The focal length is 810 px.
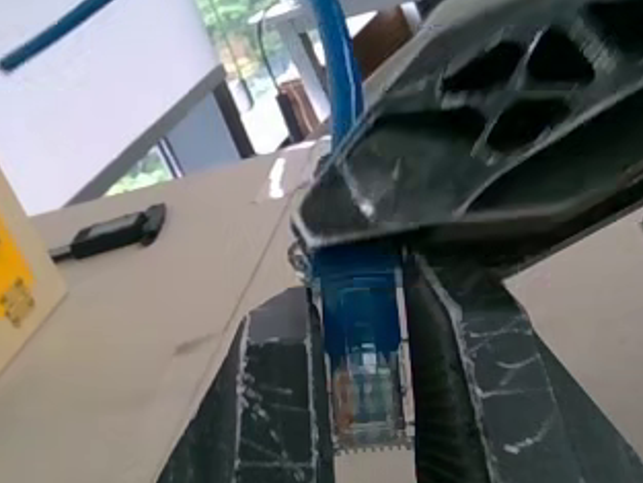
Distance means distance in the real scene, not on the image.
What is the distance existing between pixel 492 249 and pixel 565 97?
0.02 metres

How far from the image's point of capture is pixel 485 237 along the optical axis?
0.10m

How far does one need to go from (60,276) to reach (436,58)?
0.53 metres

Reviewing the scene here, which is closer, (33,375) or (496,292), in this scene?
(496,292)

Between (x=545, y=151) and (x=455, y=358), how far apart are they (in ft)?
0.11

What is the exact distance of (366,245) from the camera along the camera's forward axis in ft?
0.31

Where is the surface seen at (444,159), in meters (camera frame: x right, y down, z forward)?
(0.014, -0.010, 0.096)

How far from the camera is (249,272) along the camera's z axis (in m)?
0.52

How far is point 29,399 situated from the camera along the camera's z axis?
483mm

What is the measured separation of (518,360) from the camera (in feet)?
0.24

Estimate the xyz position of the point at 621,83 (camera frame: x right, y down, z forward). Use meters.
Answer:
(0.036, -0.019, 0.098)

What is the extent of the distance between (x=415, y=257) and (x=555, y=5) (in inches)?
1.46

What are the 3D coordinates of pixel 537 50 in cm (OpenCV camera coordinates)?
(2.6, -2.3, 10.0)

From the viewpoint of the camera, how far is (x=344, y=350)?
0.294ft

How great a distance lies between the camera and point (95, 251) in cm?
66.7

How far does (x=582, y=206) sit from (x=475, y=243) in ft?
0.05

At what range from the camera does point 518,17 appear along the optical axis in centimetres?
10.0

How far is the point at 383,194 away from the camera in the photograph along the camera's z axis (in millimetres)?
96

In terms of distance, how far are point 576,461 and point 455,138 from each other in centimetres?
4.6
